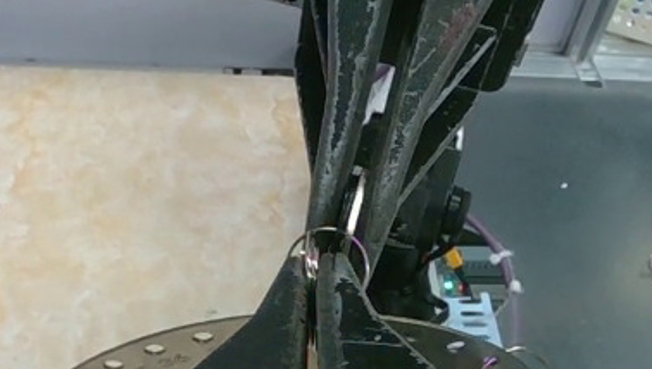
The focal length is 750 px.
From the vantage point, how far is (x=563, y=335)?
0.574m

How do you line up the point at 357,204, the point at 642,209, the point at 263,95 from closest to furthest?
the point at 357,204 < the point at 642,209 < the point at 263,95

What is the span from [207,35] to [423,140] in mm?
634

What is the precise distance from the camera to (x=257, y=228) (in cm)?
62.1

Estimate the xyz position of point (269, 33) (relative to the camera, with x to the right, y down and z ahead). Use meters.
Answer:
(-0.060, -0.161, 0.793)

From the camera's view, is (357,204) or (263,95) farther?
(263,95)

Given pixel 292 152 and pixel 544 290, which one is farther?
pixel 292 152

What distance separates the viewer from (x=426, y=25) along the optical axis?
152mm

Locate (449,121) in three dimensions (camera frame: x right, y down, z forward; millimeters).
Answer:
(33, -17, 198)

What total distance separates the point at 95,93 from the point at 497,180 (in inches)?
15.30

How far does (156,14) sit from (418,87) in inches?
26.14

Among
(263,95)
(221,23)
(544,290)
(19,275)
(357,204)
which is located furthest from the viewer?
(221,23)

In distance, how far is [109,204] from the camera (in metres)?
0.623

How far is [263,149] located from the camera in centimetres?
68.4

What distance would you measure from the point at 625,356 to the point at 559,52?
0.380 m

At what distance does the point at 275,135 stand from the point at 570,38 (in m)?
0.352

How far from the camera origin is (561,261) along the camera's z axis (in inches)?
24.61

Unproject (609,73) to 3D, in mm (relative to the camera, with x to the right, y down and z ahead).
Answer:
(308, -121, 809)

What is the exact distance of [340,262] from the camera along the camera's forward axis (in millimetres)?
148

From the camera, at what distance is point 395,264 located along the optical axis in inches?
21.56

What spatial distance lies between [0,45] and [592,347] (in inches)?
25.56

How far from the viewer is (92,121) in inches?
27.09

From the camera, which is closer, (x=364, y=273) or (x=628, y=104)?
(x=364, y=273)
